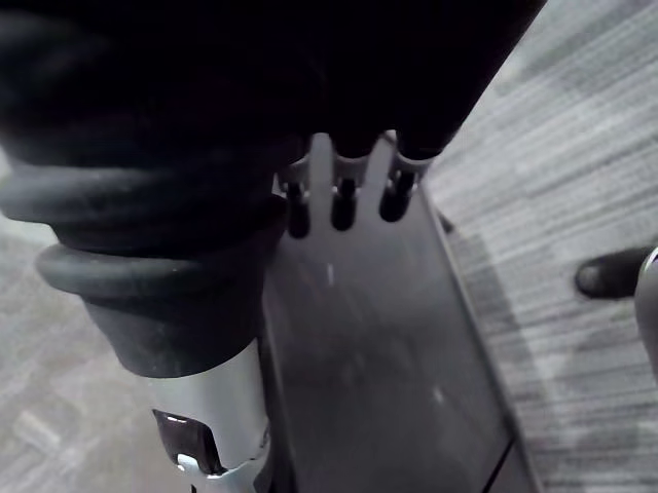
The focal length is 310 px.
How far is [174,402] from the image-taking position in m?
0.110

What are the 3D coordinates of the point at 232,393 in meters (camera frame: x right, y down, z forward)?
(-0.033, 0.052, 0.118)

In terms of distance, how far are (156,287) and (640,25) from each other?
734mm

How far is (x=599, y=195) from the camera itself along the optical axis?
46.9cm

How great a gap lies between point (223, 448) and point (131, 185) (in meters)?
0.101

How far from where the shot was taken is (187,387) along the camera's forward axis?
11.0 cm

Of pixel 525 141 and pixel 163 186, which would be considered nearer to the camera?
pixel 163 186

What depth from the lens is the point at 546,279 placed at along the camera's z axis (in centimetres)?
50.4

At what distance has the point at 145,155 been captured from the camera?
72 mm

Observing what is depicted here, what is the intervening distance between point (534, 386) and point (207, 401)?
0.574m

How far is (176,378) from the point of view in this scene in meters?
0.108

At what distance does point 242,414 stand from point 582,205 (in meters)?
0.584

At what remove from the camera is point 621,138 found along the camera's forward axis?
1.500ft

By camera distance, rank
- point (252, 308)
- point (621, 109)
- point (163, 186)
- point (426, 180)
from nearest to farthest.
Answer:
point (163, 186), point (252, 308), point (621, 109), point (426, 180)

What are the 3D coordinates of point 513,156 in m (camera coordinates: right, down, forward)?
(0.342, -0.179, 0.553)

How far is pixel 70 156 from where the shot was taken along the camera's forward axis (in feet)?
0.231

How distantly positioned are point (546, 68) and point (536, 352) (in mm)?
485

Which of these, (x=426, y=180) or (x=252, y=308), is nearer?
(x=252, y=308)

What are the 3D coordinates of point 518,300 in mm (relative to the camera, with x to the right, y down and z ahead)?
(335, 73, 528)

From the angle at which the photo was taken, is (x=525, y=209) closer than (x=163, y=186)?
No

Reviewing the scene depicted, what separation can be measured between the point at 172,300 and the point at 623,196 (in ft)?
2.005

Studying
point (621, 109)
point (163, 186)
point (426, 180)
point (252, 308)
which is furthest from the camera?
point (426, 180)

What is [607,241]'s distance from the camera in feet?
1.503
